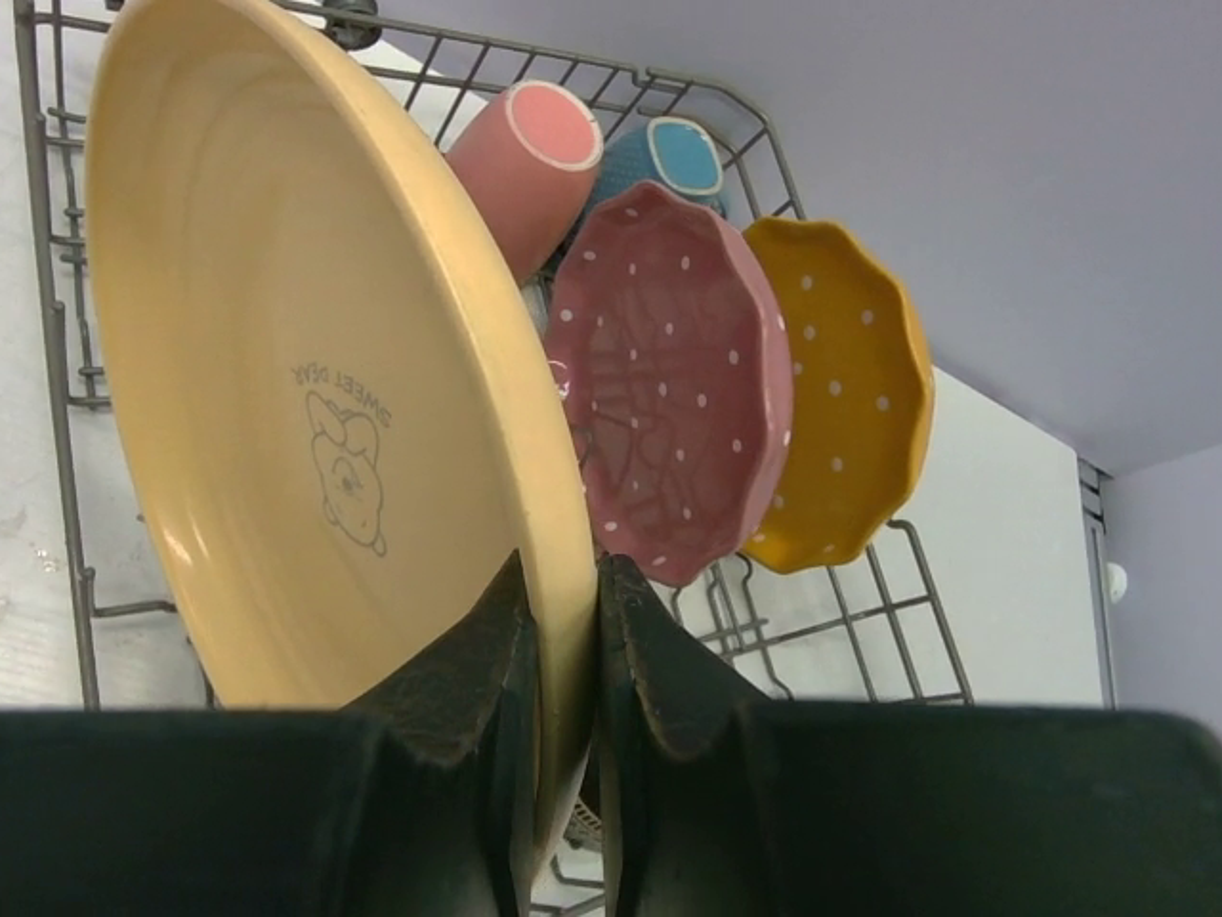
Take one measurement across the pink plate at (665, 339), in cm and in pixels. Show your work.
Physical span ~ 18.2 cm
Opposite edges: (624, 191), (723, 554)
Span in pixels = sqrt((723 - 624)**2 + (554 - 191)**2) = 376 px
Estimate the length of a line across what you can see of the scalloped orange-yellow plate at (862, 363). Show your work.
Physical span ~ 17.2 cm
Opposite edges: (837, 562), (839, 226)
Span in pixels = sqrt((839 - 837)**2 + (562 - 226)**2) = 336 px
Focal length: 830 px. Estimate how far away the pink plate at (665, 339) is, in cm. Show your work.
Distance = focal length * physical span / span in pixels = 830 * 18.2 / 376 = 40.2 cm
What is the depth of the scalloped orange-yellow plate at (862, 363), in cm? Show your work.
Distance = focal length * physical span / span in pixels = 830 * 17.2 / 336 = 42.5 cm
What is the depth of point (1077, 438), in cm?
78.5
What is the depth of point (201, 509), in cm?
24.5
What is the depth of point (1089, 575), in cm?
73.0
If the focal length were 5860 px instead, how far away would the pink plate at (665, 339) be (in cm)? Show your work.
Distance = focal length * physical span / span in pixels = 5860 * 18.2 / 376 = 283.6 cm
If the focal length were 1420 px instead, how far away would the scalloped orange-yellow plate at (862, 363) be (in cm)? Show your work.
Distance = focal length * physical span / span in pixels = 1420 * 17.2 / 336 = 72.7 cm
